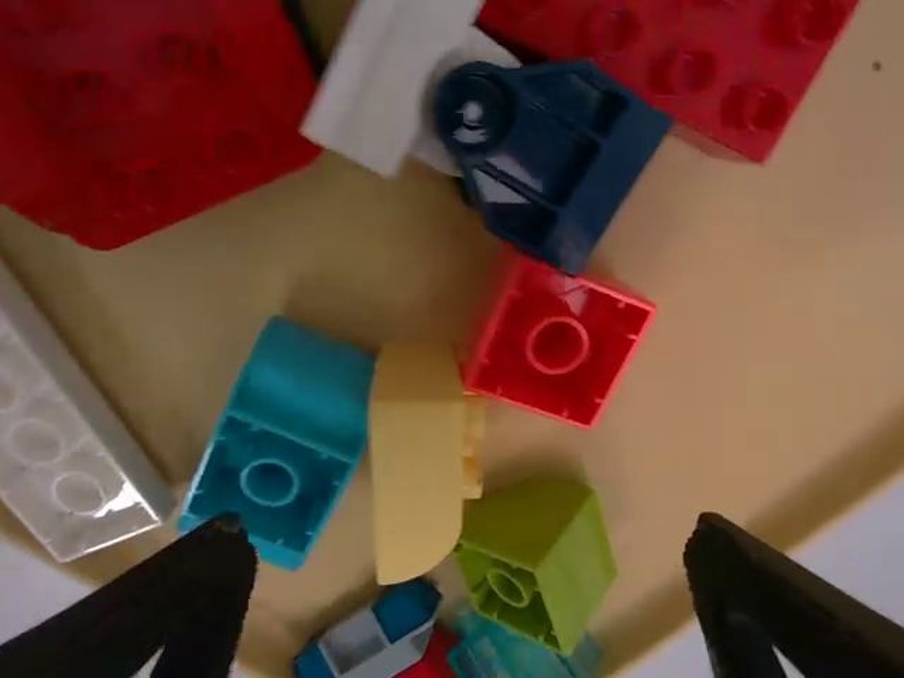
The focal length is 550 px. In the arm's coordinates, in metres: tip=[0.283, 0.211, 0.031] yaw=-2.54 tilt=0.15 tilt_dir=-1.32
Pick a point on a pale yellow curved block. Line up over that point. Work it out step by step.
Pale yellow curved block: pixel (415, 459)
Going straight down, the gripper lands at: (460, 467)
Offset right in the picture ≈ -0.010 m
Offset up in the picture ≈ 0.002 m
Picture right, in the arm's axes = (cos(yaw), sin(yaw)) = (cos(-2.54), sin(-2.54)) = (-0.824, -0.566)
Picture up, in the arm's axes = (-sin(yaw), cos(yaw)) = (0.566, -0.824)
Move = offset right × picture right + offset up × picture up = -0.010 × (-0.824, -0.566) + 0.002 × (0.566, -0.824) = (0.009, 0.004) m
Goal = tip + move = (0.283, 0.211) + (0.009, 0.004) = (0.292, 0.215) m
Length of the move = √(0.009² + 0.004²) = 0.010 m
Lined up before moving (within 0.02 m)? 0.010 < 0.02, so yes
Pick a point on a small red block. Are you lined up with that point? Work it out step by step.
Small red block: pixel (560, 348)
Going straight down, the gripper lands at: (460, 467)
Offset right in the picture ≈ 0.023 m
Offset up in the picture ≈ 0.022 m
Picture right, in the arm's axes = (cos(yaw), sin(yaw)) = (cos(-2.54), sin(-2.54)) = (-0.824, -0.566)
Picture up, in the arm's axes = (-sin(yaw), cos(yaw)) = (0.566, -0.824)
Move = offset right × picture right + offset up × picture up = 0.023 × (-0.824, -0.566) + 0.022 × (0.566, -0.824) = (-0.007, -0.031) m
Goal = tip + move = (0.283, 0.211) + (-0.007, -0.031) = (0.276, 0.180) m
Length of the move = √((-0.007)² + (-0.031)²) = 0.032 m
Lined up (within 0.02 m)? 0.032 ≥ 0.02, so no
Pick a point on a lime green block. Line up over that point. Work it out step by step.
Lime green block: pixel (545, 552)
Going straight down, the gripper lands at: (460, 467)
Offset right in the picture ≈ 0.021 m
Offset up in the picture ≈ -0.031 m
Picture right, in the arm's axes = (cos(yaw), sin(yaw)) = (cos(-2.54), sin(-2.54)) = (-0.824, -0.566)
Picture up, in the arm's axes = (-sin(yaw), cos(yaw)) = (0.566, -0.824)
Move = offset right × picture right + offset up × picture up = 0.021 × (-0.824, -0.566) + (-0.031) × (0.566, -0.824) = (-0.035, 0.014) m
Goal = tip + move = (0.283, 0.211) + (-0.035, 0.014) = (0.248, 0.225) m
Length of the move = √((-0.035)² + 0.014²) = 0.038 m
Lined up before moving (within 0.02 m)? 0.038 ≥ 0.02, so no
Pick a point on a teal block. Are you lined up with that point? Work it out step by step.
Teal block: pixel (277, 444)
Going straight down, the gripper lands at: (460, 467)
Offset right in the picture ≈ -0.043 m
Offset up in the picture ≈ -0.001 m
Picture right, in the arm's axes = (cos(yaw), sin(yaw)) = (cos(-2.54), sin(-2.54)) = (-0.824, -0.566)
Picture up, in the arm's axes = (-sin(yaw), cos(yaw)) = (0.566, -0.824)
Move = offset right × picture right + offset up × picture up = -0.043 × (-0.824, -0.566) + (-0.001) × (0.566, -0.824) = (0.035, 0.025) m
Goal = tip + move = (0.283, 0.211) + (0.035, 0.025) = (0.318, 0.236) m
Length of the move = √(0.035² + 0.025²) = 0.043 m
Lined up (within 0.02 m)? 0.043 ≥ 0.02, so no
